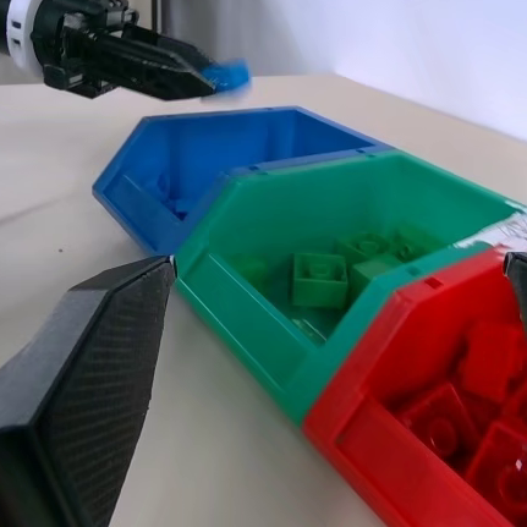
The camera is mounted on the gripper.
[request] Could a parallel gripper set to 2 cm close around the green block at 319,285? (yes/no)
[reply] No
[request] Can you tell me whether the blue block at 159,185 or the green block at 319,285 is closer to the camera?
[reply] That's the green block.
